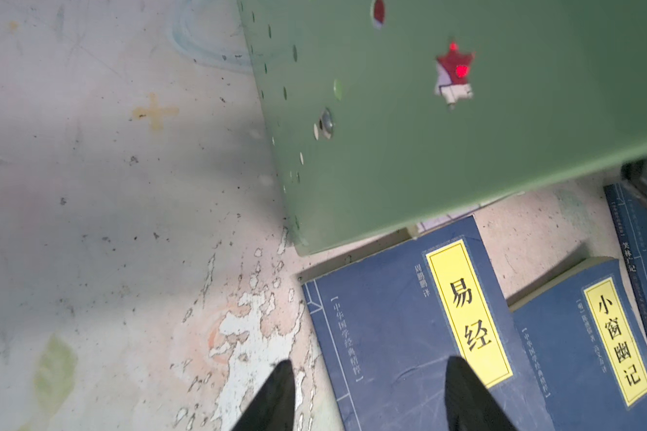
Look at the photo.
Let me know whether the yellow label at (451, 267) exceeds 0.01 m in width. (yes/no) yes
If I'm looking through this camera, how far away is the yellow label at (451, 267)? Its depth is about 0.228 m.
